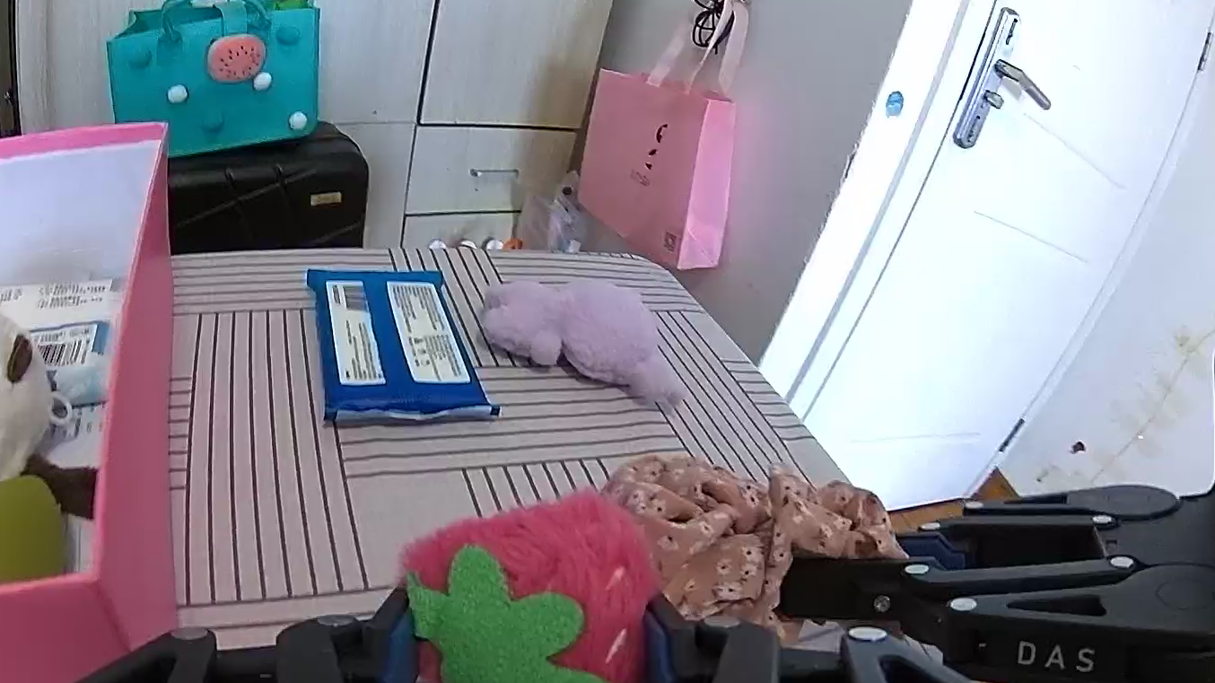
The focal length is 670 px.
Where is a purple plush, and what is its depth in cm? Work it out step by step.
Pixel: (600, 329)
Edges: (488, 294), (661, 352)
Apparent span = sqrt((661 - 488)^2 + (352 - 294)^2) = 182 px
True span: about 10.6 cm
Distance from the camera = focal length * true span / apparent span = 670 * 10.6 / 182 = 39.0 cm
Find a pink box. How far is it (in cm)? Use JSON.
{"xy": [72, 204], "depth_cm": 28.7}
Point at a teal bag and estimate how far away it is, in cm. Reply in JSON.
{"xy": [227, 74], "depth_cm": 73.3}
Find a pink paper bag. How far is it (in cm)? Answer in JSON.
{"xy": [655, 171], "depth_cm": 95.4}
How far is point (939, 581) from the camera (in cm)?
15.2
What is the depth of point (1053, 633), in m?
0.112
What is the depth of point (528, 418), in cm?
34.8
